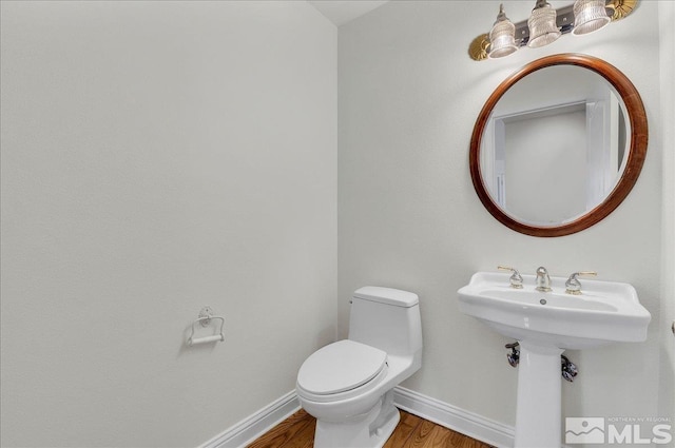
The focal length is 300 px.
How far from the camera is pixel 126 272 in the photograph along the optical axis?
112cm

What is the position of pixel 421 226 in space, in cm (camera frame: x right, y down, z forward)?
(48, 1, 173)

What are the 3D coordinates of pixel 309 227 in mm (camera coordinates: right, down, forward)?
(-176, 20, 1889)

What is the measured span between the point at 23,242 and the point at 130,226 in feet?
0.93

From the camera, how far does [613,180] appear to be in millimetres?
1244

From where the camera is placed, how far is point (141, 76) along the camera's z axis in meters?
1.16

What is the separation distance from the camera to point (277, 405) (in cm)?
168

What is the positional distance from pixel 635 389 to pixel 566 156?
996 millimetres

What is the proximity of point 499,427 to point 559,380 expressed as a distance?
1.63 feet

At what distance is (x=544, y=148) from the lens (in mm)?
1409

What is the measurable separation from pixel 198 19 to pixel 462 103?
1331 millimetres

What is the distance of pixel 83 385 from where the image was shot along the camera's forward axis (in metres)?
1.03

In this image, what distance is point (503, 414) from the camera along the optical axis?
1.48 metres

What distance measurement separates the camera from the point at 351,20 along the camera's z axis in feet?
6.61

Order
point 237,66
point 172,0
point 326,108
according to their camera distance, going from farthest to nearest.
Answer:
point 326,108 > point 237,66 > point 172,0

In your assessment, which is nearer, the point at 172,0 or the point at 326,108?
the point at 172,0

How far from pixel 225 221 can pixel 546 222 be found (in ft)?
4.93

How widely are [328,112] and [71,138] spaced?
4.62ft

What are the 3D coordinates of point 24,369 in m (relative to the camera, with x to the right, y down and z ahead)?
(-0.96, 0.45, 0.92)

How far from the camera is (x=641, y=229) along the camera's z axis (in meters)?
1.19

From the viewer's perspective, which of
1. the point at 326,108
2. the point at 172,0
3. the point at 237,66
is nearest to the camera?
the point at 172,0

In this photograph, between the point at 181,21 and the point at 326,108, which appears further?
the point at 326,108

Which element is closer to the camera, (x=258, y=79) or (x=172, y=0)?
(x=172, y=0)
